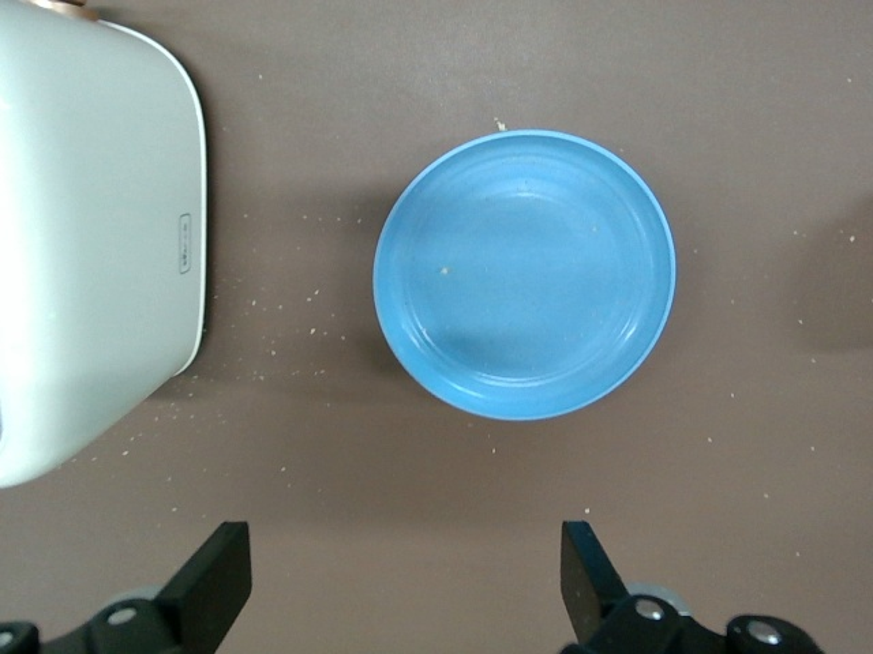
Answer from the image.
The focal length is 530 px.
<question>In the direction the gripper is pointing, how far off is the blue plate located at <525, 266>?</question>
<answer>Roughly 0.208 meters</answer>
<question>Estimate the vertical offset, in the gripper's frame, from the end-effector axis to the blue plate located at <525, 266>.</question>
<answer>Up 0.090 meters</answer>
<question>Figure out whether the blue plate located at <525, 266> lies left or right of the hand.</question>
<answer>Right</answer>
